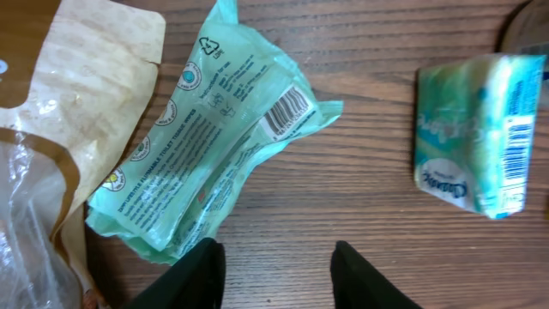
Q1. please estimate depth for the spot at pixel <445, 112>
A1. 0.145 metres

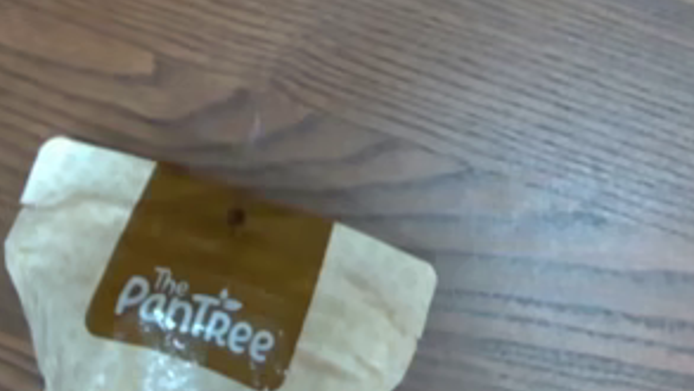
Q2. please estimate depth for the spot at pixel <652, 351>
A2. 0.294 metres

